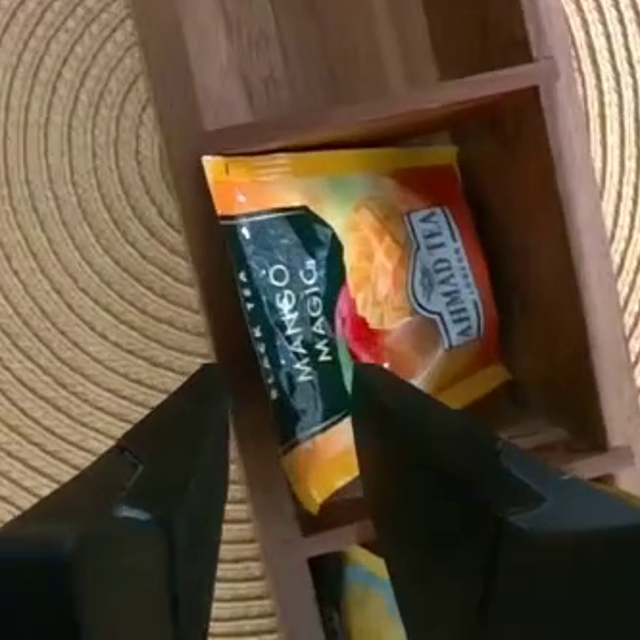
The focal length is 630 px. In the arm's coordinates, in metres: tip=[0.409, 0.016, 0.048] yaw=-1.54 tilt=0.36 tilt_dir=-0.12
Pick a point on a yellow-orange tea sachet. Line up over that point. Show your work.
Yellow-orange tea sachet: at (371, 314)
Where the gripper would land: (297, 391)
Gap right in the image ≈ 0.017 m
Gap up in the image ≈ 0.014 m
Image right, in the arm's axes = (cos(yaw), sin(yaw)) = (cos(-1.54), sin(-1.54)) = (0.031, -1.000)
Image up, in the arm's axes = (-sin(yaw), cos(yaw)) = (1.000, 0.031)
Move = gap right * image right + gap up * image up = 0.017 * (0.031, -1.000) + 0.014 * (1.000, 0.031) = (0.015, -0.017) m
Target = tip + move = (0.409, 0.016) + (0.015, -0.017) = (0.424, -0.001) m
Length of the move = sqrt(0.015^2 + (-0.017)^2) = 0.023 m
Already lined up (within 0.02 m)? 0.023 >= 0.02, so no
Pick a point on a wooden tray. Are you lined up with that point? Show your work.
Wooden tray: at (302, 35)
Where the gripper would land: (297, 391)
Gap right in the image ≈ 0.006 m
Gap up in the image ≈ 0.081 m
Image right, in the arm's axes = (cos(yaw), sin(yaw)) = (cos(-1.54), sin(-1.54)) = (0.031, -1.000)
Image up, in the arm's axes = (-sin(yaw), cos(yaw)) = (1.000, 0.031)
Move = gap right * image right + gap up * image up = 0.006 * (0.031, -1.000) + 0.081 * (1.000, 0.031) = (0.081, -0.003) m
Target = tip + move = (0.409, 0.016) + (0.081, -0.003) = (0.490, 0.013) m
Length of the move = sqrt(0.081^2 + (-0.003)^2) = 0.081 m
Lined up (within 0.02 m)? 0.081 >= 0.02, so no
